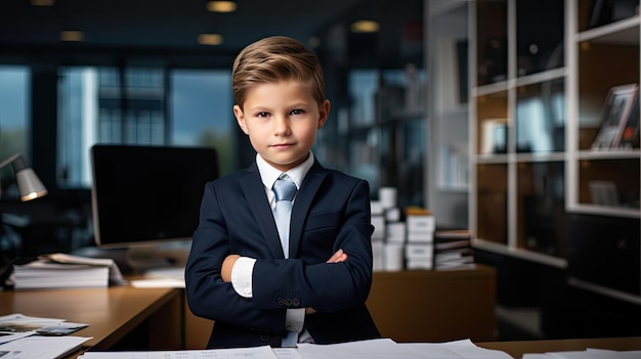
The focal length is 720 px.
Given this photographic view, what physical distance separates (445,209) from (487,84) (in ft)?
3.65

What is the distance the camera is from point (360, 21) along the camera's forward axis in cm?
545

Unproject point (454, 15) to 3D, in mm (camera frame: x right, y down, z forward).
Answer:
(995, -1220, 5367)

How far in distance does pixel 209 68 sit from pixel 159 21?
1.60 feet

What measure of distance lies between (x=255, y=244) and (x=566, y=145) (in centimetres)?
276

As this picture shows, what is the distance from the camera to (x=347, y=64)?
5395 mm

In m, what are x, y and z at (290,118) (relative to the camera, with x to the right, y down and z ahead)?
(-0.06, -0.12, 1.39)

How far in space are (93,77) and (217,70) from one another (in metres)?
0.88

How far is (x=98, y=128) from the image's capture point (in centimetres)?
516

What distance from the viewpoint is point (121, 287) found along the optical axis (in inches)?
92.1

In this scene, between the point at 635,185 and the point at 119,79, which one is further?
the point at 119,79

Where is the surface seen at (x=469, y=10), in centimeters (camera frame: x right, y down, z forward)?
(104, -118, 503)

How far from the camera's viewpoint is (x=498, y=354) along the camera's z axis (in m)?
1.26

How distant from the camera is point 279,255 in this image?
143cm

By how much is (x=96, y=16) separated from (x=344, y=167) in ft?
6.89

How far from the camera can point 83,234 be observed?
5180 mm

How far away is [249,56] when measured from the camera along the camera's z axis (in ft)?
4.75

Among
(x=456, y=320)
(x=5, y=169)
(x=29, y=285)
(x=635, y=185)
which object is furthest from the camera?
(x=5, y=169)

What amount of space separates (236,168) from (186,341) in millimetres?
2815

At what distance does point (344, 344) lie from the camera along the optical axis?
4.24 ft

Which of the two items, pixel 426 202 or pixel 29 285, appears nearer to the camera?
pixel 29 285

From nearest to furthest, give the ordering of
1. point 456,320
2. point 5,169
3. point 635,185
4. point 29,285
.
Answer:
point 29,285 → point 456,320 → point 635,185 → point 5,169

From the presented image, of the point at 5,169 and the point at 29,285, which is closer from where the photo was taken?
the point at 29,285
